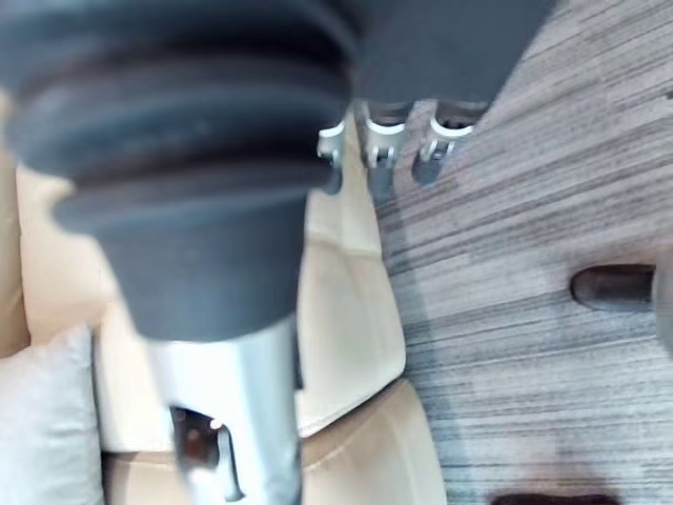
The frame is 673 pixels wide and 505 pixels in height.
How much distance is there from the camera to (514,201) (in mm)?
517

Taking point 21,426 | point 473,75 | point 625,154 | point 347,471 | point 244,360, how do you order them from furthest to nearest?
point 625,154, point 21,426, point 347,471, point 473,75, point 244,360

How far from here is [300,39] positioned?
0.156ft

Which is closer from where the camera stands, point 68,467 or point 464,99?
point 464,99

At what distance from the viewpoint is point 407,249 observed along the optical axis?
1.982 feet

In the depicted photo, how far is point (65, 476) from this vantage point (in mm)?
370

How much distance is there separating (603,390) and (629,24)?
1.783ft

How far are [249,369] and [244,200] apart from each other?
0.029 m

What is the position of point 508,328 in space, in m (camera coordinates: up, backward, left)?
(-0.109, -0.524, -0.298)

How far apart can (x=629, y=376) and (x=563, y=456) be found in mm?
158

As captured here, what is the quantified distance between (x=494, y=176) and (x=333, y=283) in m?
0.367

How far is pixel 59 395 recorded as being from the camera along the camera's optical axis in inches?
15.34

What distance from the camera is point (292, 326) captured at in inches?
2.47

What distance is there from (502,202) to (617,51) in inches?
10.34

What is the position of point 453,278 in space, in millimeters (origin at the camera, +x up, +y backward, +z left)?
(-27, -562, -222)

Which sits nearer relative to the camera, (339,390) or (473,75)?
(473,75)

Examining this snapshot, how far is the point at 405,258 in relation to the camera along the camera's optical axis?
0.606m

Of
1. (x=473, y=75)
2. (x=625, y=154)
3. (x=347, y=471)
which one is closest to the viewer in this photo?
(x=473, y=75)

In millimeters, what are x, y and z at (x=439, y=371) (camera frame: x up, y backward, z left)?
(-198, -574, -201)

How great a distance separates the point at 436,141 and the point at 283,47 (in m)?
0.110

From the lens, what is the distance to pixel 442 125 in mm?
127

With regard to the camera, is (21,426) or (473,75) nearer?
(473,75)

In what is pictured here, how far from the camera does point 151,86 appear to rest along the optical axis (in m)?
0.039
